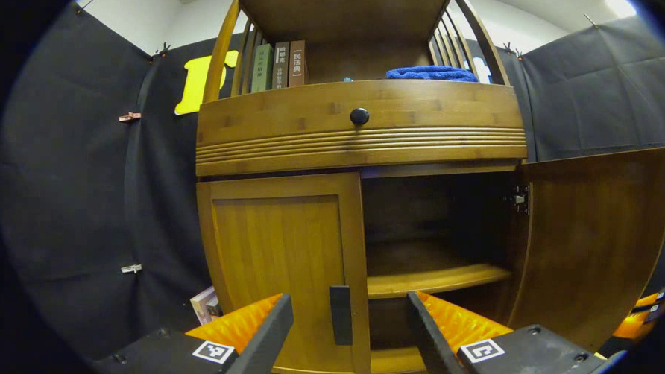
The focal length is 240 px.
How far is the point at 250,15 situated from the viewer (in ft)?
1.582

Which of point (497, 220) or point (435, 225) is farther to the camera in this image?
point (435, 225)

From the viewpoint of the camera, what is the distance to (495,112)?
0.964 ft

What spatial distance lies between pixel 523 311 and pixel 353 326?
29.9 centimetres

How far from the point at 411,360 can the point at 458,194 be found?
520mm

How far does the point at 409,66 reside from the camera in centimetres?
68.3

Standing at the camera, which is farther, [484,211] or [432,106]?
[484,211]

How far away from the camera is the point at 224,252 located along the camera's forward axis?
367 mm

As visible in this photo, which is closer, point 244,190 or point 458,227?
point 244,190

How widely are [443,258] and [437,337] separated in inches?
17.25

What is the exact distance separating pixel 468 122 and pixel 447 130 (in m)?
0.040

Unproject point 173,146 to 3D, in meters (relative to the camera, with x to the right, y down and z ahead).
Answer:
(-0.636, -0.179, 0.784)

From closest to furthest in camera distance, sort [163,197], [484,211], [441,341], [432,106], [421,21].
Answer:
1. [441,341]
2. [432,106]
3. [484,211]
4. [421,21]
5. [163,197]

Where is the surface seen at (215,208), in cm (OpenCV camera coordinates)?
(-19.5, 4.0, 36.4)

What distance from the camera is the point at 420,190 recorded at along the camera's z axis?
2.201ft

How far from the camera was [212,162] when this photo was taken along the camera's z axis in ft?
1.168

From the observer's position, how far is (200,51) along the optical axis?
30.79 inches

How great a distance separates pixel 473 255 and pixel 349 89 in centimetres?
45.5

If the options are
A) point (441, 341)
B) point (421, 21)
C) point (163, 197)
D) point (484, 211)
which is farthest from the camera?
point (163, 197)

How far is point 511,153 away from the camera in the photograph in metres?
0.290

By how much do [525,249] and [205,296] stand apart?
77.0 centimetres

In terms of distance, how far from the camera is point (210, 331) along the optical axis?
8.5 cm

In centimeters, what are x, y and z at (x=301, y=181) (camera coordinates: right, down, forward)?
(-4.5, -0.9, 34.4)
